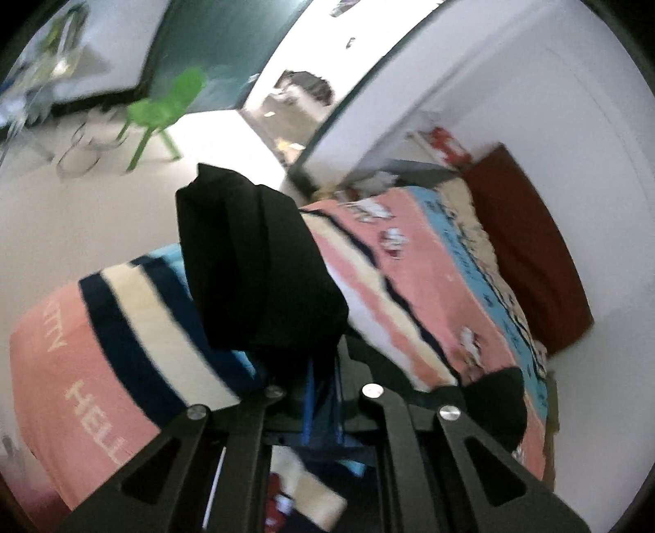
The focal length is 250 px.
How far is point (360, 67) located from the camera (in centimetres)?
161.0

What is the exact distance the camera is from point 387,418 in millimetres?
64

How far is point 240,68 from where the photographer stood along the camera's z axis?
1121 mm

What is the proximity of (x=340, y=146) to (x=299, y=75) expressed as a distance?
1.37 metres

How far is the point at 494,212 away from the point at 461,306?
3.092ft

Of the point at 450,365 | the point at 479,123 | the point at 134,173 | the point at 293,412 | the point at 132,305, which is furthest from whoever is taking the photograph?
the point at 479,123

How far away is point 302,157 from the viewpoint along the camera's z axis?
4.253 feet

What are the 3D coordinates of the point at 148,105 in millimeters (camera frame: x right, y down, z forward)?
(-799, -769, 727)

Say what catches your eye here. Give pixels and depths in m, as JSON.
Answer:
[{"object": "green chair", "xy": [163, 110], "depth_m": 0.790}]

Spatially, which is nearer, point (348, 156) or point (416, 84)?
point (416, 84)

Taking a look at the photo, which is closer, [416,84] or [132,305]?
[132,305]

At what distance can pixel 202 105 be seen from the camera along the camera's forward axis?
1211mm

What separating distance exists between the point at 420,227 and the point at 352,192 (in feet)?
1.77

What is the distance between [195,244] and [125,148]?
134.5 centimetres

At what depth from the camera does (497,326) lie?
91.1cm

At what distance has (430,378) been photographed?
1.414 ft

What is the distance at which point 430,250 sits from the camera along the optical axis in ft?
2.52

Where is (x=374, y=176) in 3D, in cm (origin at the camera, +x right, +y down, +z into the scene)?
(27.7, -55.3, 130.1)
